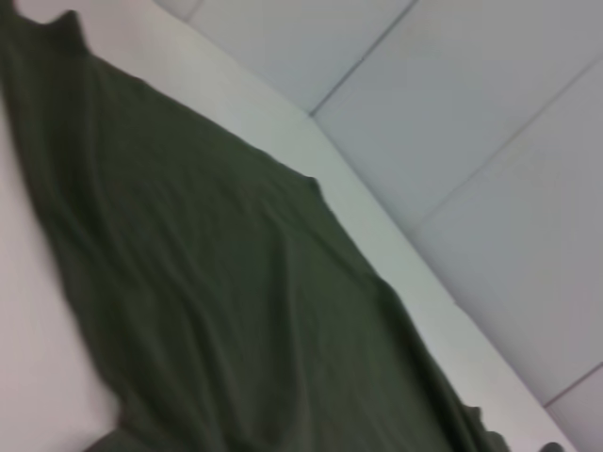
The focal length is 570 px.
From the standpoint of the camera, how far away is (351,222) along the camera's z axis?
87.5 cm

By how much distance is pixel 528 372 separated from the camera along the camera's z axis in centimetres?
95.9

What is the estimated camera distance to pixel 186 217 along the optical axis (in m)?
0.456

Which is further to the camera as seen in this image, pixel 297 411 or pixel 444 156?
pixel 444 156

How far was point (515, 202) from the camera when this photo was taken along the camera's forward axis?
104.1 cm

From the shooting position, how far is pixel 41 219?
12.68 inches

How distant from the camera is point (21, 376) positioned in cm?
23.6

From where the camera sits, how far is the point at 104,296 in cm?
30.7

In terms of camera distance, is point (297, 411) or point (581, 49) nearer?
point (297, 411)

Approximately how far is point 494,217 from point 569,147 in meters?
0.172

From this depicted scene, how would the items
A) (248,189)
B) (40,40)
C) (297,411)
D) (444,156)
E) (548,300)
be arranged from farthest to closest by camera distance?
(444,156), (548,300), (248,189), (40,40), (297,411)

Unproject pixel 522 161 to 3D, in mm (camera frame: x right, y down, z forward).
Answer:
(413, -125, 1052)

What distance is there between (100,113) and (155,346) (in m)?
0.248

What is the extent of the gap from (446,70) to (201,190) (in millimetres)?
833

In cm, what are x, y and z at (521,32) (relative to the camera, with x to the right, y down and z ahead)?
(43.3, -37.9, 111.1)

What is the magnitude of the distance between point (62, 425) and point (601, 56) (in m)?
1.072

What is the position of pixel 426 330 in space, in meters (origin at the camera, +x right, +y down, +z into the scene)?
(0.168, 0.129, 0.740)

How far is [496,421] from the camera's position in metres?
0.668

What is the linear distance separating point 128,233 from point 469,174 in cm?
86.5

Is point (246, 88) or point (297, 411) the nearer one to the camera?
point (297, 411)

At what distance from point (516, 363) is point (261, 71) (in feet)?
2.467

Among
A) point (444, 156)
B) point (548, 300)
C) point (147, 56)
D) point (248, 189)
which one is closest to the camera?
point (248, 189)

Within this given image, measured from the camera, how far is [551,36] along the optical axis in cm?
107.5
